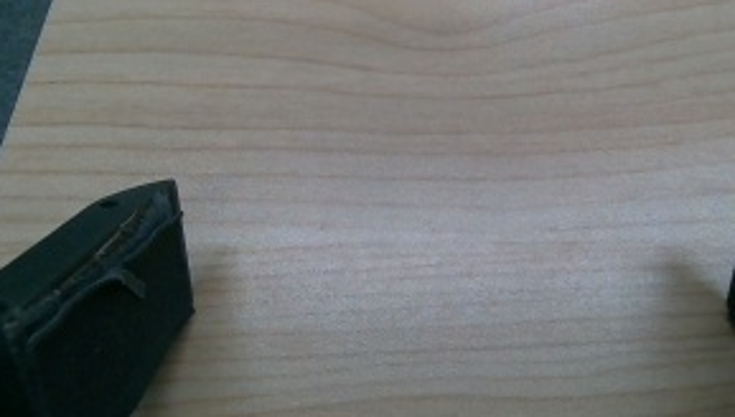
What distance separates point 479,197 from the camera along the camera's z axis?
0.123 meters

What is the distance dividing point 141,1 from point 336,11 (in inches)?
2.15

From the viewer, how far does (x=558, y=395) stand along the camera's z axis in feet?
0.346

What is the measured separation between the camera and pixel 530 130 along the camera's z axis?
0.128 meters

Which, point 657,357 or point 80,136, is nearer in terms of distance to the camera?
point 657,357

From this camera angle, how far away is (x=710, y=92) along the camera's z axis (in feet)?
0.422

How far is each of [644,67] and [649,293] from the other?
5.9 cm

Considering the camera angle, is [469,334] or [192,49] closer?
[469,334]

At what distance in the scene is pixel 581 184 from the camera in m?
0.122

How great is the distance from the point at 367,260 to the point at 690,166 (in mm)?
77

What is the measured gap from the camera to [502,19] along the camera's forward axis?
14.3 centimetres

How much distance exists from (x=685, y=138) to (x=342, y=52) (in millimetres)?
86

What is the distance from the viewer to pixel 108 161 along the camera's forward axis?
13.3 centimetres

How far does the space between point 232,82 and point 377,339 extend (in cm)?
7.4

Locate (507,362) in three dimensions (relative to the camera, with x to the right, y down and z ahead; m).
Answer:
(0.028, 0.031, 0.109)

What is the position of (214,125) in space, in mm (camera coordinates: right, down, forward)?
(-37, -20, 136)

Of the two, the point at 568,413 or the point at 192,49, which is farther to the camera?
the point at 192,49

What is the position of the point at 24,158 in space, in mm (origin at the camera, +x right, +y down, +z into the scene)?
(-81, -12, 135)

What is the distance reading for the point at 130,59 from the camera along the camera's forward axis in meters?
0.146

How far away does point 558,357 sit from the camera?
0.108 metres
